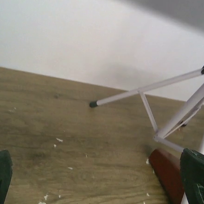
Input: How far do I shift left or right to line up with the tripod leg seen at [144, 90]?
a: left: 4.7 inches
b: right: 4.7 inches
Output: b
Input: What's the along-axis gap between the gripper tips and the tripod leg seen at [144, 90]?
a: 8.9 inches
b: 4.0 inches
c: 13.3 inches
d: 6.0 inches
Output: c
